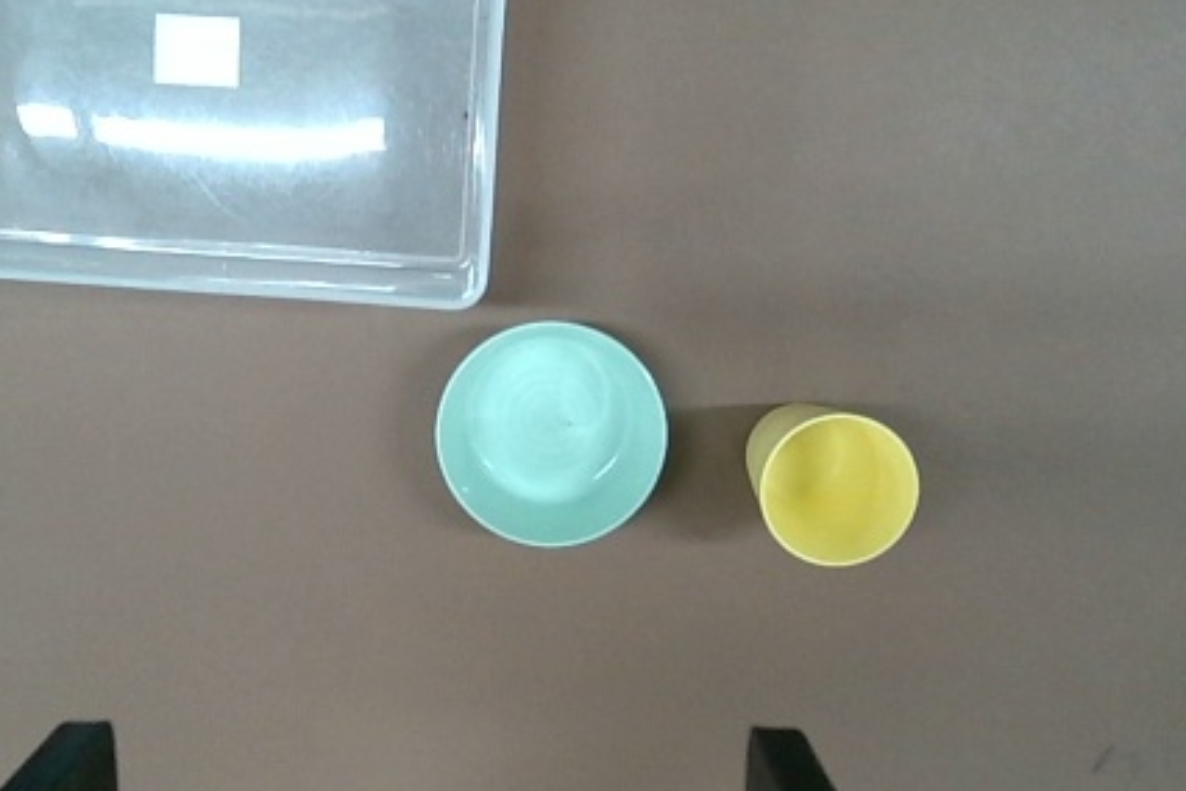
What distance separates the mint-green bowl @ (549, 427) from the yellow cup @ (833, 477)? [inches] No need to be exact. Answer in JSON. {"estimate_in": 6}
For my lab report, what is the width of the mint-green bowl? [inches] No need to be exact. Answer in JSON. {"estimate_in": 5}
